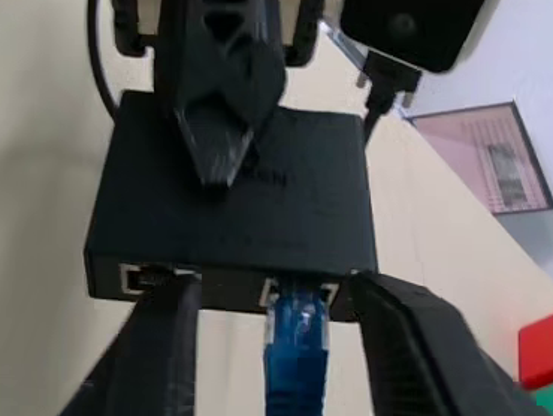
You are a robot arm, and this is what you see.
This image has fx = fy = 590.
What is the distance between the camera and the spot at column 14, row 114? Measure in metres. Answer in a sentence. The spot at column 14, row 114 appears at a camera distance of 0.274 m.
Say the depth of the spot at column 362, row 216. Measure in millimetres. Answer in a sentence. The spot at column 362, row 216 lies at roughly 123 mm from the camera.
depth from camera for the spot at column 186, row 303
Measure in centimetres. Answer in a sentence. The camera is separated from the spot at column 186, row 303 by 8.4 cm.
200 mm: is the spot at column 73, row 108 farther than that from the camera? yep
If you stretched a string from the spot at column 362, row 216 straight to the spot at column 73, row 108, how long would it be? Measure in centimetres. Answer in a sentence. The straight-line distance between the spot at column 362, row 216 and the spot at column 73, row 108 is 23.0 cm.
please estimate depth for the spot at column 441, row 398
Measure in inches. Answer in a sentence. In camera coordinates, the spot at column 441, row 398 has a depth of 2.6 in.
